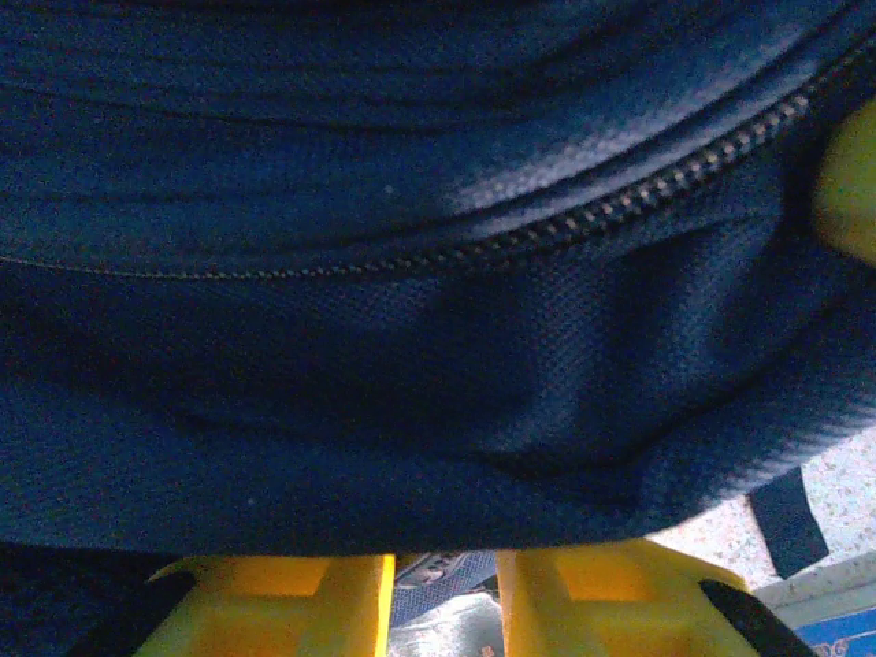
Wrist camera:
Query: from the fingertips, is the backpack near 412,344 under 8.7 cm away
Return a boolean.
Result: true
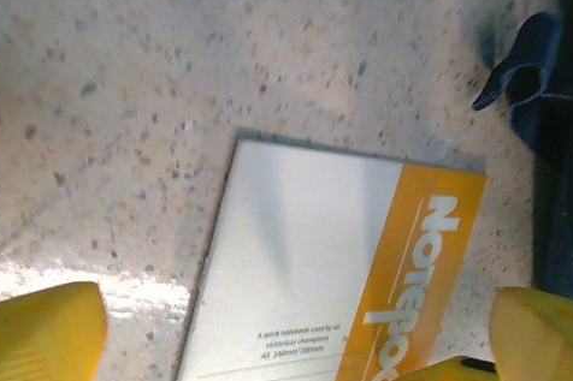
Query: from the fingertips, is the notebook under 16 cm away
Return a boolean.
Result: true
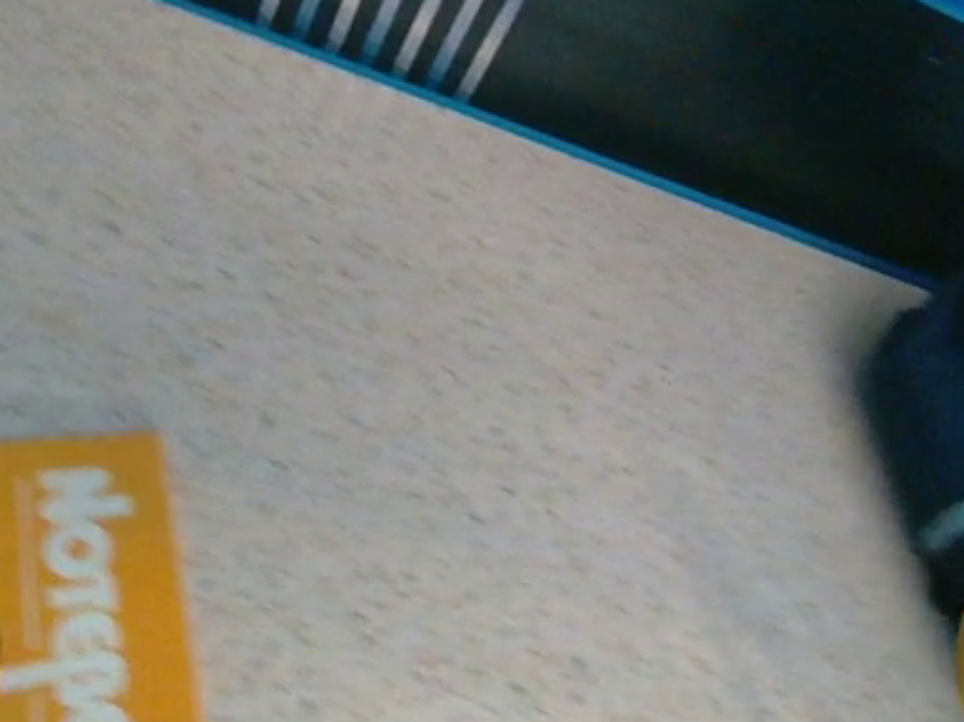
Query: from the fingertips, is the orange notebook near 63,665 under 30 cm away
Return a boolean.
Result: true
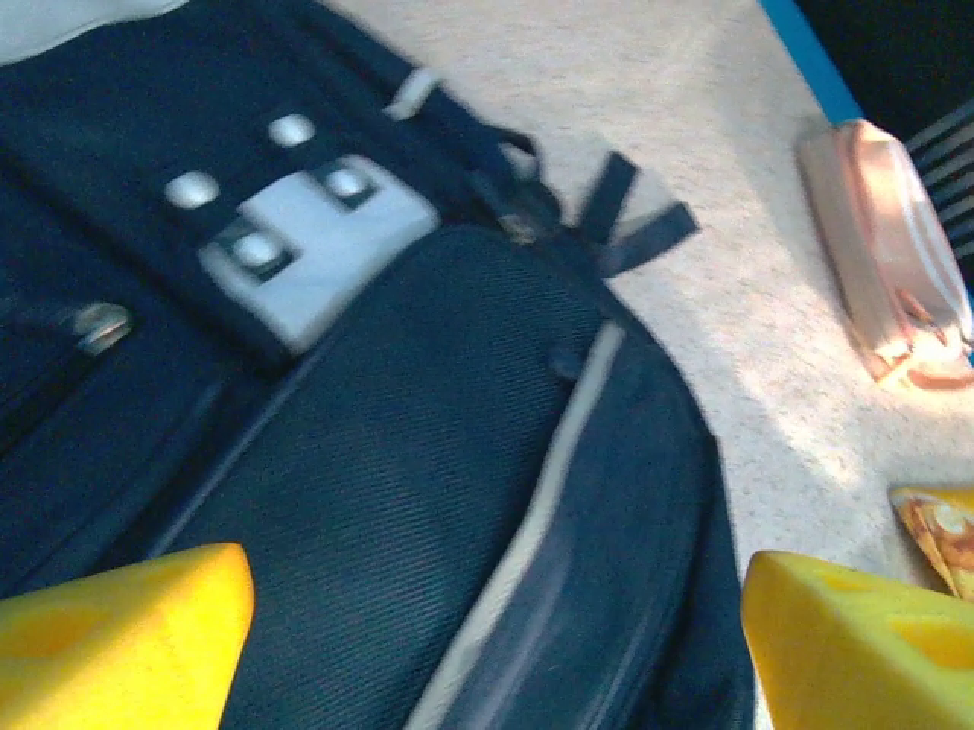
Query: from the fingertips, is the fabric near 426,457 under 20 cm away
Return a boolean.
Result: true
